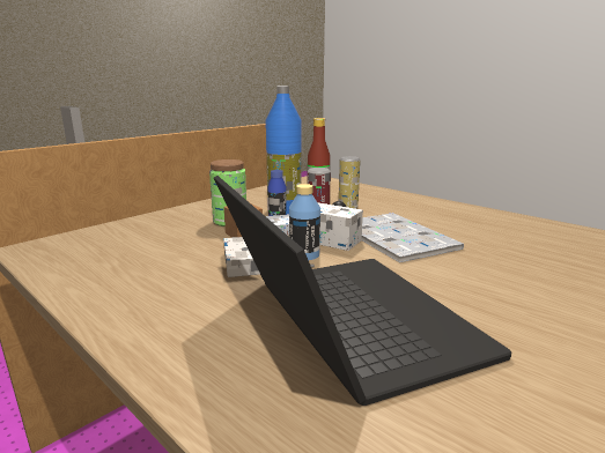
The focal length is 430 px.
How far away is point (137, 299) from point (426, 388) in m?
0.451

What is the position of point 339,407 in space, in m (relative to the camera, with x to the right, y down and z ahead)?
(0.039, 0.193, 0.459)

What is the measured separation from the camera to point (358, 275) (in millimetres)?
741

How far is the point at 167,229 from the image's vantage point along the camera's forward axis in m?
1.000

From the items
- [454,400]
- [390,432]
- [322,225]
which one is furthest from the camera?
[322,225]

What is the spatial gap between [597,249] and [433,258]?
0.349 metres

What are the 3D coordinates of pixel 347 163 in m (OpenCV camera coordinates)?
(0.115, -0.160, 1.108)

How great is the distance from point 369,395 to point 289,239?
20.0 centimetres

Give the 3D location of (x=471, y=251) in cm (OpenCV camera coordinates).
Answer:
(34.0, 5.0, 87.8)

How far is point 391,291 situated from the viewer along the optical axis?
0.685 meters

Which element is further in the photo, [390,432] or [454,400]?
[454,400]

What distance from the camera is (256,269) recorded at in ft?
2.512

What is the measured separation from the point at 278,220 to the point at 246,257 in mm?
234

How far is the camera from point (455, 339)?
0.561m

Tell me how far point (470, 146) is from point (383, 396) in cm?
94.1

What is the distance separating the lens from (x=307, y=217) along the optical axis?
80.3 centimetres

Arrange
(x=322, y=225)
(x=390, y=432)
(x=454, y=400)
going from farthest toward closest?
(x=322, y=225)
(x=454, y=400)
(x=390, y=432)

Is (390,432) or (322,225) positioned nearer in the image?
(390,432)

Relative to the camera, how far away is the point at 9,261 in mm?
821

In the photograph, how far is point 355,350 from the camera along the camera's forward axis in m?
0.534

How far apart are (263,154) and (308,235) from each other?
731 mm

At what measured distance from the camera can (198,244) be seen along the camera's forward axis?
0.910 m
